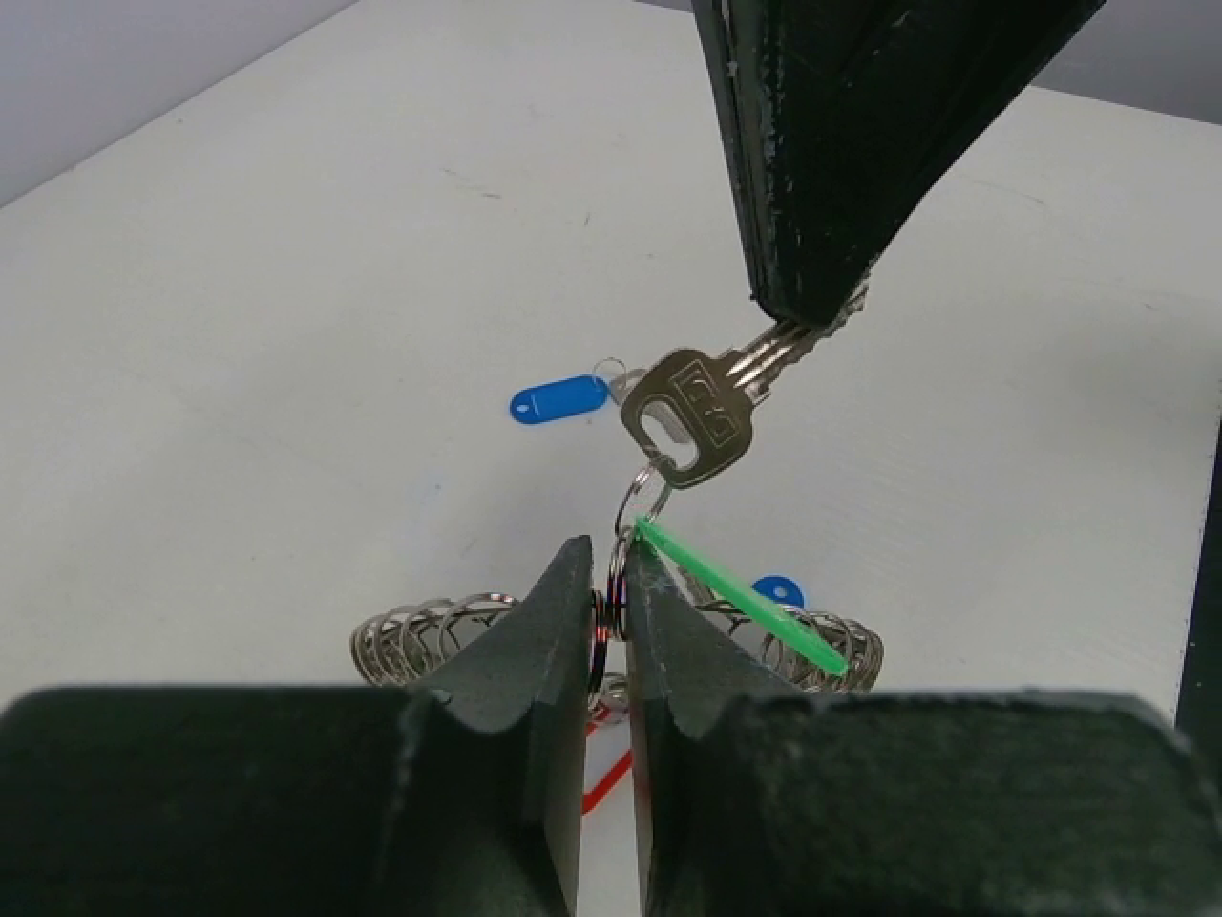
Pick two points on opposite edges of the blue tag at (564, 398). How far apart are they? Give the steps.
Real size ≈ 4.9 cm
Edge pixels: (510, 411), (608, 388)
Size in the image = √((608 - 510)² + (411 - 388)²) = 101 px
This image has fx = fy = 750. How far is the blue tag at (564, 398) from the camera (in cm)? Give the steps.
Distance = focal length · real size / size in the image = 750 · 4.9 / 101 = 36.4 cm
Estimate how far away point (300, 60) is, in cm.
59.2
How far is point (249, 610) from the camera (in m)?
0.30
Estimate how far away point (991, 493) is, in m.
0.33
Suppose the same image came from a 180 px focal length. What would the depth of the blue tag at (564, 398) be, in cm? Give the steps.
Distance = focal length · real size / size in the image = 180 · 4.9 / 101 = 8.7 cm
